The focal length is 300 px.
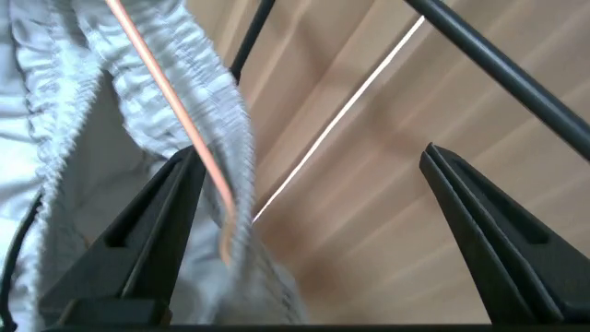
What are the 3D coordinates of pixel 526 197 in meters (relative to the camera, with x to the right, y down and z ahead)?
(0.407, 0.054, 0.523)

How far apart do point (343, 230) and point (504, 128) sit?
0.427 meters

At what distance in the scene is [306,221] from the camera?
85.4cm

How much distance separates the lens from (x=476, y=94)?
20.07 inches

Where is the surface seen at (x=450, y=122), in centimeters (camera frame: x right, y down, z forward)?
(28.5, -8.2, 54.8)

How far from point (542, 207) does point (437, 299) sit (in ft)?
1.038

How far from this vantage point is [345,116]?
66.2cm

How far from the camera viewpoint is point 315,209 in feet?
2.672

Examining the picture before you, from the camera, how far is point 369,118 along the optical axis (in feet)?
2.083

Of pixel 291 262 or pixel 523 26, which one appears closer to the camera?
pixel 523 26

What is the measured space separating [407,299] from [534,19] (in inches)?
24.80

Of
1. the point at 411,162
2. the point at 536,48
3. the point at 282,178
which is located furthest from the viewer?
the point at 282,178

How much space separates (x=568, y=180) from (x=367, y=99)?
1.178ft

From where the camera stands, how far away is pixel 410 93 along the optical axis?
1.871 feet

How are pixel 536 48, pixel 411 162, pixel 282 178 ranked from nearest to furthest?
pixel 536 48, pixel 411 162, pixel 282 178

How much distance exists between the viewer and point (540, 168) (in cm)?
49.5

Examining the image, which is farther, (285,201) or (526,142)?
(285,201)

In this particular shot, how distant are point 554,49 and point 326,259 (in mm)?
669

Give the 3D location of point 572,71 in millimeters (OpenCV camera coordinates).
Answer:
(398, -137, 429)

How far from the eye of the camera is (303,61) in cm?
65.3

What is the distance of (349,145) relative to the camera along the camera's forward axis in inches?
27.00

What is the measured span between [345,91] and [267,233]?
1.782ft

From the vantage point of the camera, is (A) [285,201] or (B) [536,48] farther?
(A) [285,201]
